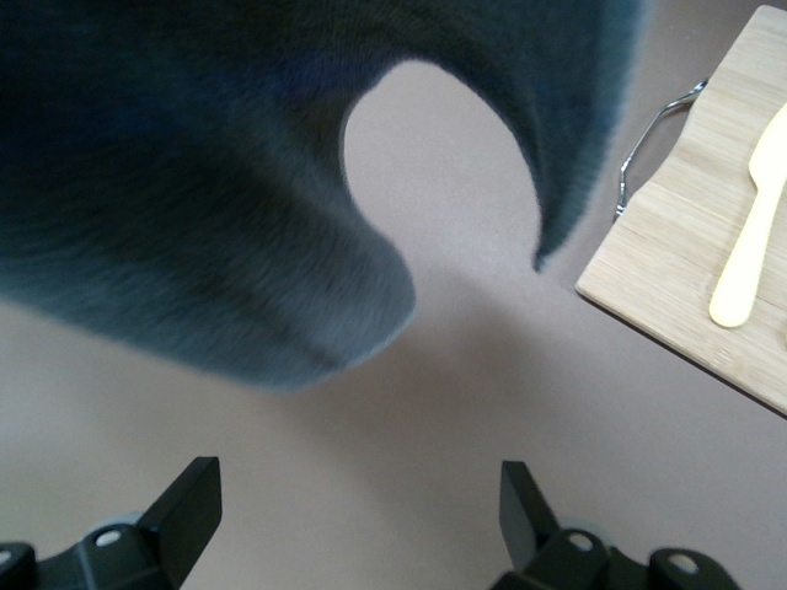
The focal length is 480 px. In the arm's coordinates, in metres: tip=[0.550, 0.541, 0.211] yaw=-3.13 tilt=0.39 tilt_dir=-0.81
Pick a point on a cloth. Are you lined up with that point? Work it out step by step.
Cloth: pixel (181, 221)
Going straight down, the gripper lands at: (454, 417)
Gap right in the picture ≈ -0.038 m
Gap up in the picture ≈ 0.077 m
Picture right, in the arm's axes = (cos(yaw), sin(yaw)) = (cos(-3.13), sin(-3.13)) = (-1.000, -0.012)
Picture up, in the arm's axes = (-sin(yaw), cos(yaw)) = (0.012, -1.000)
Move = gap right * picture right + gap up * picture up = -0.038 * (-1.000, -0.012) + 0.077 * (0.012, -1.000) = (0.039, -0.077) m
Goal = tip + move = (0.550, 0.541) + (0.039, -0.077) = (0.589, 0.464) m
Length of the move = sqrt(0.039^2 + (-0.077)^2) = 0.086 m
Lined up (within 0.02 m)? 0.086 >= 0.02, so no
